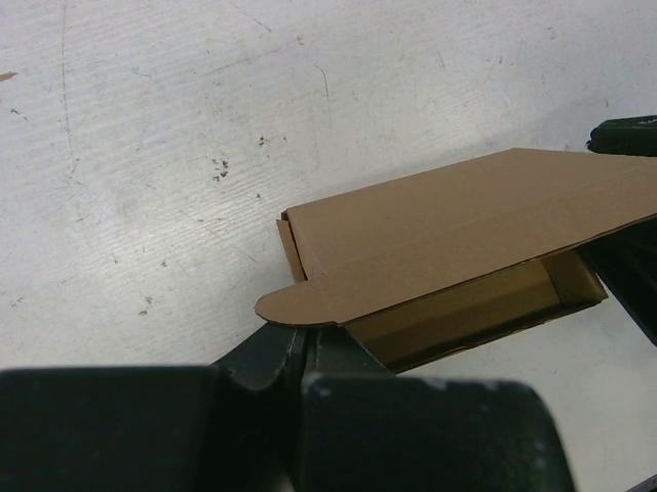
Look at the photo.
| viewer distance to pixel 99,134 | 0.199 m. |
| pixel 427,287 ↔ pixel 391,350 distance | 0.103 m. |
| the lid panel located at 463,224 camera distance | 0.124 m. |
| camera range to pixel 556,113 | 0.233 m. |
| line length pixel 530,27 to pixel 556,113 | 0.052 m. |
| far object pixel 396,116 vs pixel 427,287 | Pixel 396,116. |
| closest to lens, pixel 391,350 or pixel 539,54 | Pixel 391,350. |
